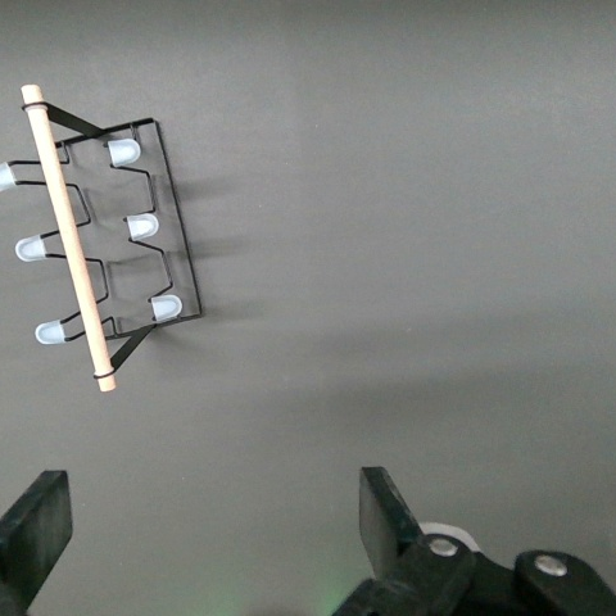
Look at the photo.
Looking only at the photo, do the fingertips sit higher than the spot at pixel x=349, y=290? no
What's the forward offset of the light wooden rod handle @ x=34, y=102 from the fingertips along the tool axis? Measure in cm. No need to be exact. 23
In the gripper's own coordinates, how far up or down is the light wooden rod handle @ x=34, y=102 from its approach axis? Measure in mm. 203 up
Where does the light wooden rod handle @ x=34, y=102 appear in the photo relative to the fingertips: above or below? above
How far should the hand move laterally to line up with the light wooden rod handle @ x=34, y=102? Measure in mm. 151 to the left
